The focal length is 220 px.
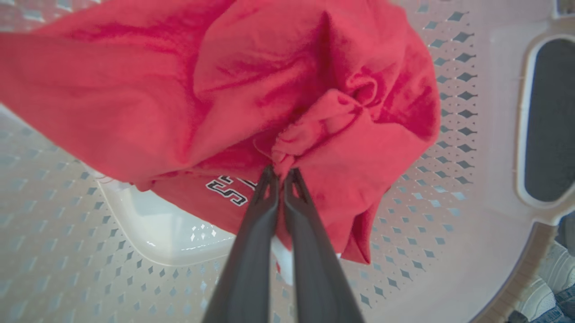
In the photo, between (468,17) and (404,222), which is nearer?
(468,17)

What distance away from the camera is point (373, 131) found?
0.094 metres

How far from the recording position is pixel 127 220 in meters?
0.180

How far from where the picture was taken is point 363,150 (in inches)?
3.67

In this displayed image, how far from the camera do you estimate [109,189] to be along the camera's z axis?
172 millimetres

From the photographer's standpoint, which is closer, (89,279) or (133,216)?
(89,279)

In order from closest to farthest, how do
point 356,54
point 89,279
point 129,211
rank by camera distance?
1. point 356,54
2. point 89,279
3. point 129,211

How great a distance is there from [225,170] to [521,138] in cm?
17.3

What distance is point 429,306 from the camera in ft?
0.453

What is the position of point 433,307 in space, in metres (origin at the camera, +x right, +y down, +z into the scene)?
(0.095, 0.099, 0.137)

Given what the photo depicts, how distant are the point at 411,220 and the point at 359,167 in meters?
0.131

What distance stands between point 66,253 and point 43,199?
35 mm

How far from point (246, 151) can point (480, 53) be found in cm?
15.2

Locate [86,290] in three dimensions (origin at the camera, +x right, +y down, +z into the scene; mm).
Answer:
(-123, 83, 126)

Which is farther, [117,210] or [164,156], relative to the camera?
[117,210]

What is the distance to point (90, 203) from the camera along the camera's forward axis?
0.152m

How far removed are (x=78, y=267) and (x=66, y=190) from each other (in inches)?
1.93

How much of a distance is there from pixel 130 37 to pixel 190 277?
19.0 cm

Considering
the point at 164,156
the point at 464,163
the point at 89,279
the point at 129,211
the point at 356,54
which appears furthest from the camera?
the point at 129,211

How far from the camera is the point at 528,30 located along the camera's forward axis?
0.343ft

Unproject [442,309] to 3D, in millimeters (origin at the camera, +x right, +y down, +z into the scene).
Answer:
(99, 99, 134)

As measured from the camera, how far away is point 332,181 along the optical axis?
0.331 feet

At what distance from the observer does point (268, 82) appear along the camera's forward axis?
10.0 centimetres
